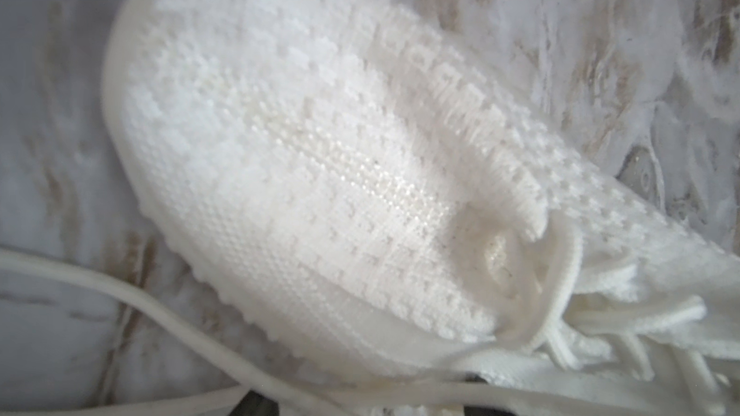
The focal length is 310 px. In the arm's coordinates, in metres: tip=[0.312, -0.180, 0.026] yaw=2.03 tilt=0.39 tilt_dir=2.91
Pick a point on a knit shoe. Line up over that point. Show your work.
Knit shoe: at (315, 158)
Spot straight below the gripper: (359, 366)
Error right in the picture ≈ -0.016 m
Error up in the picture ≈ 0.066 m
Picture right, in the arm's axes = (cos(yaw), sin(yaw)) = (cos(2.03), sin(2.03)) = (-0.443, 0.896)
Picture up, in the arm's axes = (-sin(yaw), cos(yaw)) = (-0.896, -0.443)
Move = error right * picture right + error up * picture up = -0.016 * (-0.443, 0.896) + 0.066 * (-0.896, -0.443) = (-0.052, -0.044) m
New position = tip + move = (0.312, -0.180) + (-0.052, -0.044) = (0.260, -0.224) m
Length of the move = sqrt((-0.052)^2 + (-0.044)^2) = 0.068 m
Lined up before the move (within 0.02 m)? 0.068 >= 0.02, so no
